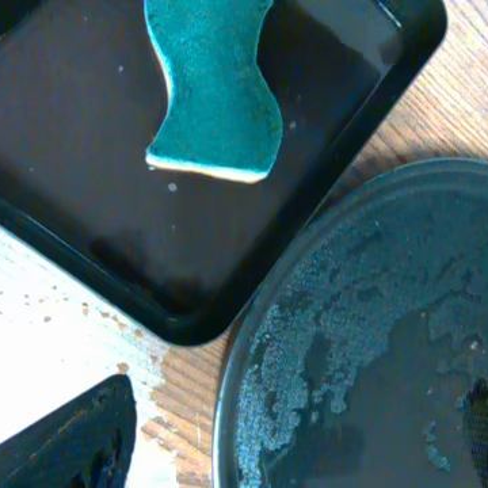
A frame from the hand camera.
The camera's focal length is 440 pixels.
Input: I'd like to know the vertical offset, gripper frame, from my fingers' line to the teal wavy sponge seen at x=210, y=95.
[a] down 1.6 inches [b] up 1.6 inches
Output: b
Input: How far in front of the tool tip does the smaller rectangular black tray seen at x=42, y=231 sit along the tool axis, ignoring sideways offset?
[a] 9.7 inches [b] 1.7 inches [c] 3.0 inches [d] 5.4 inches
Output: d
Input: How far past the fingertips, in the pointing direction, is the teal wavy sponge seen at x=210, y=95?
[a] 13.3 inches [b] 7.0 inches
Output: b
Input: How big is the sideways gap from the hand to the smaller rectangular black tray seen at x=42, y=231, and which way?
[a] left 5.3 inches [b] right 5.3 inches
Output: a
Input: I need to center on the teal wavy sponge seen at x=210, y=95. Shift left or right?
[a] right [b] left
Output: b
